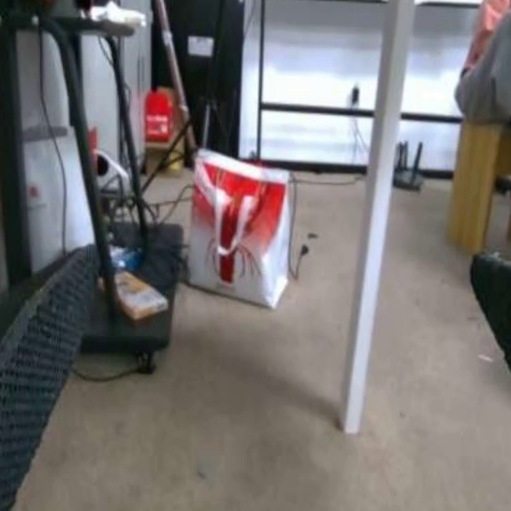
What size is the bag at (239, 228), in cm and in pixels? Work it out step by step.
Physical span: about 29.8 cm
Edges: (191, 225), (289, 233)
Span in the image = sqrt((289 - 191)^2 + (233 - 225)^2) = 98 px
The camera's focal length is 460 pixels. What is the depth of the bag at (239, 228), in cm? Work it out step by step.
Distance from the camera = focal length * physical span / span in the image = 460 * 29.8 / 98 = 139.9 cm
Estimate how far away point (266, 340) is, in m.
1.211
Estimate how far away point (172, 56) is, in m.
2.689
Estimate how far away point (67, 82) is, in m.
0.942
